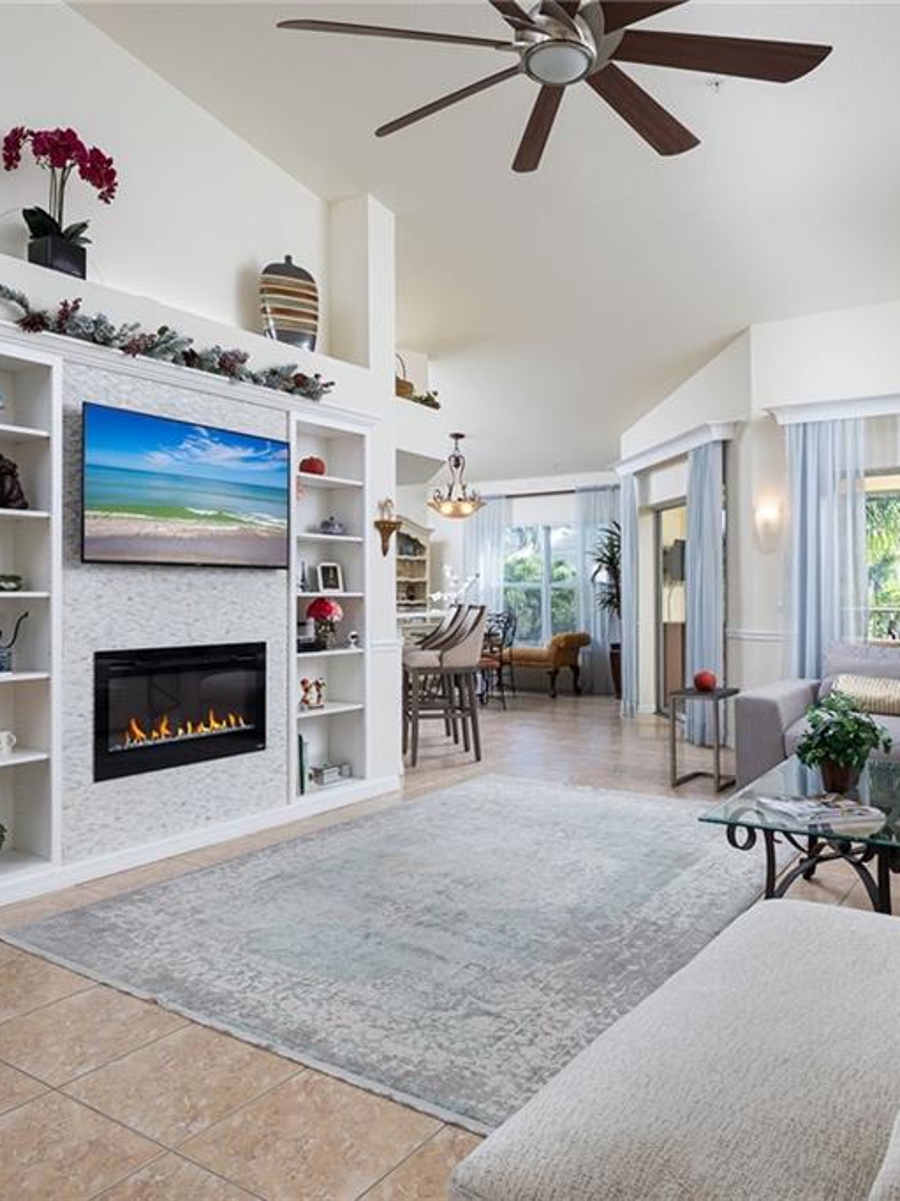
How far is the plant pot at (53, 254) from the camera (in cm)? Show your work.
Edge pixels: (27, 244), (87, 262)
Real size ≈ 26.4 cm
Apparent size = √((87 - 27)² + (262 - 244)²) = 63 px
Focal length ≈ 870 px
Distance = focal length · real size / apparent size = 870 · 26.4 / 63 = 364.6 cm
